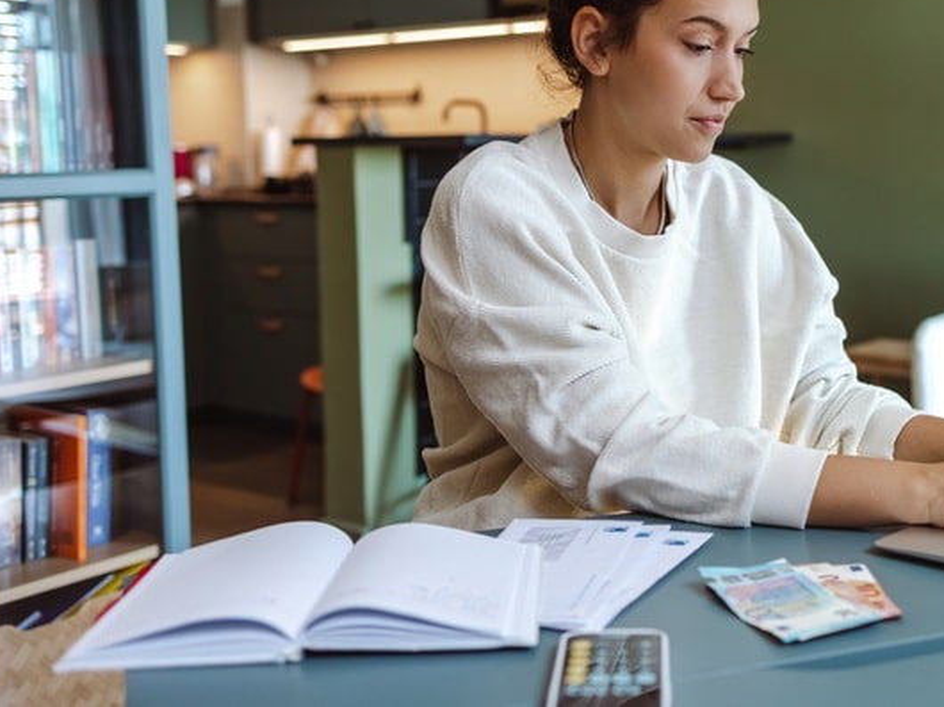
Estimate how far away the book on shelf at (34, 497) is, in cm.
185.2
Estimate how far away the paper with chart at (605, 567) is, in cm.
95.6
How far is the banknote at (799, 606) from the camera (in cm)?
88.0
